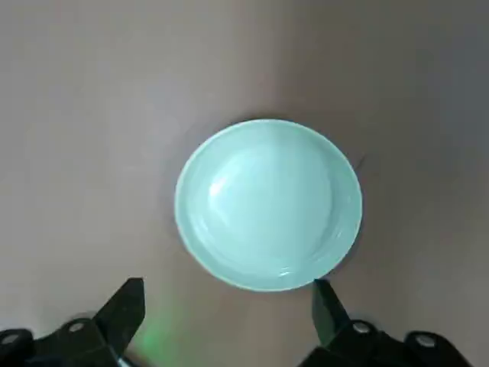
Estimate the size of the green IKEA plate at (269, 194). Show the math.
Real span: about 19.7 cm
Opposite edges: (175, 205), (361, 205)
Span in pixels = 361 - 175 = 186 px
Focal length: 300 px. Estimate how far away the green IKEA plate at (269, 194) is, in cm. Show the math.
Depth = focal length * real span / span in pixels = 300 * 19.7 / 186 = 31.8 cm
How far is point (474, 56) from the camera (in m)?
0.28
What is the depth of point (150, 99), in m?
0.31
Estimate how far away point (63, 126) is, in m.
0.33
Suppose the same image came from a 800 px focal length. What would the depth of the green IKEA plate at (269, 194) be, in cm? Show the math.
Depth = focal length * real span / span in pixels = 800 * 19.7 / 186 = 84.7 cm
